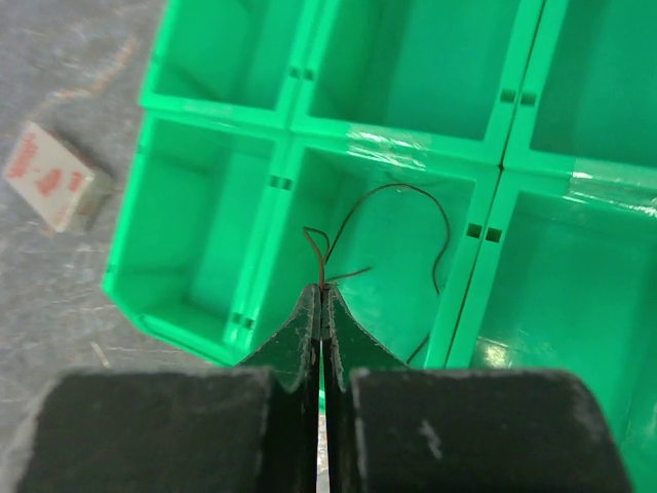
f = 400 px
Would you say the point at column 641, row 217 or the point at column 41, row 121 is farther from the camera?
point at column 41, row 121
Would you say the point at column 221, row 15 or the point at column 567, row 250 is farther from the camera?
point at column 221, row 15
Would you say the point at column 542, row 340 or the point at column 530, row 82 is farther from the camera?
point at column 542, row 340
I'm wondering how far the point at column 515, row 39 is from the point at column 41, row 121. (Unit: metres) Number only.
0.480
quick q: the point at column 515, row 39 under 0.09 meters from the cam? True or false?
False
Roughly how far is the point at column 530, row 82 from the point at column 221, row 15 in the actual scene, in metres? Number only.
0.242
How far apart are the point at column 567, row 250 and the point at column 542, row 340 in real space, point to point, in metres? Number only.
0.061
